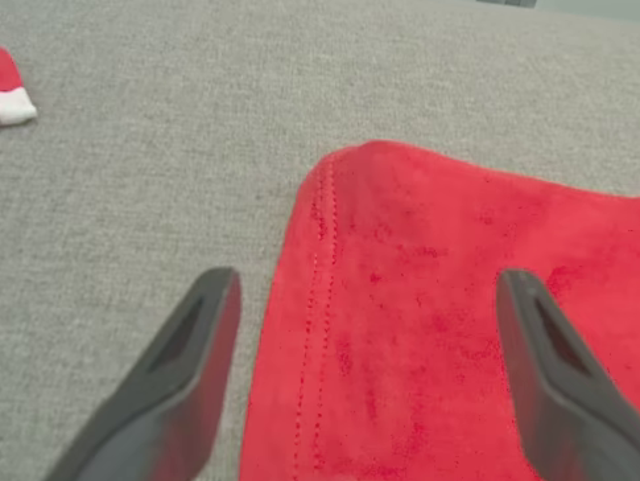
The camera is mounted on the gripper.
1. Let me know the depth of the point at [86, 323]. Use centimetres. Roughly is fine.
Its depth is about 16cm.
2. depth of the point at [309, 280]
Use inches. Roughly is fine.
Somewhere near 7in.
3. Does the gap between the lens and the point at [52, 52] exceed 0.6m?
no
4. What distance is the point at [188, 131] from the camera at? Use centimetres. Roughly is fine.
Its depth is about 22cm.
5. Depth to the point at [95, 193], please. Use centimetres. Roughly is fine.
About 19cm from the camera.
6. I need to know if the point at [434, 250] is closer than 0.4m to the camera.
yes
